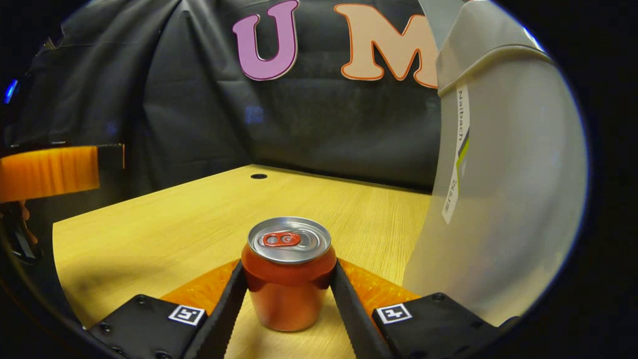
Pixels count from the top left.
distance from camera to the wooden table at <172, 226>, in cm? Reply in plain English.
The wooden table at <172, 226> has a depth from the camera of 28 cm.
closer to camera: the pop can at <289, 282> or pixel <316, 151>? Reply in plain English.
Of the pop can at <289, 282> and pixel <316, 151>, nearest the camera position is the pop can at <289, 282>.
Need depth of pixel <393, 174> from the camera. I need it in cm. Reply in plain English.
Relative to the camera, pixel <393, 174> sits at a depth of 58 cm.
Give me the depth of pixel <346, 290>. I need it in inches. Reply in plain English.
The distance from the camera to pixel <346, 290> is 4 in.
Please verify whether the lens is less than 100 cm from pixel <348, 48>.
Yes
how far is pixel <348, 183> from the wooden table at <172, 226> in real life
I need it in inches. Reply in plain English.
The estimated distance from pixel <348, 183> to the wooden table at <172, 226> is 20 in.
